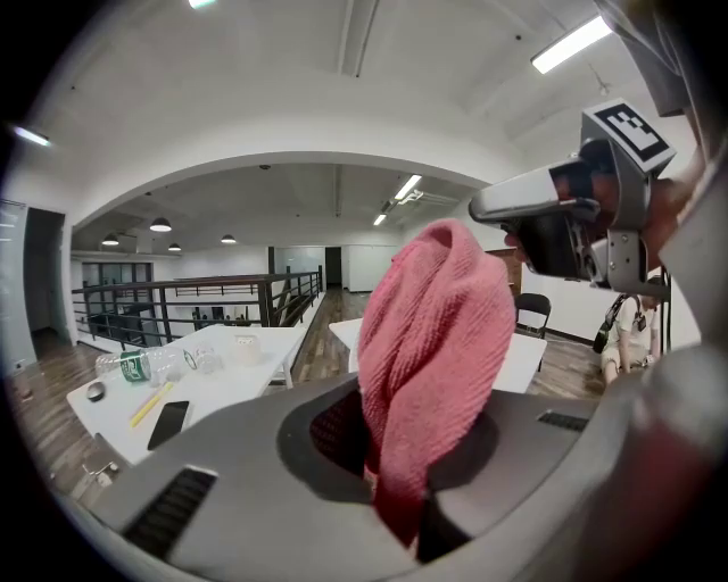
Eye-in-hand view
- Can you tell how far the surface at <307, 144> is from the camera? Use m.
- 1.2 m
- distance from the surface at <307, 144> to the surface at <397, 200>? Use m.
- 3.0 m
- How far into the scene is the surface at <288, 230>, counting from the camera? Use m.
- 4.9 m
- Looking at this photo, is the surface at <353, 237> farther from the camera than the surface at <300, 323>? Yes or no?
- yes
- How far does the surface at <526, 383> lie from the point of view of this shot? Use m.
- 0.3 m
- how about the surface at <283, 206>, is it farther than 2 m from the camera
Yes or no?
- yes
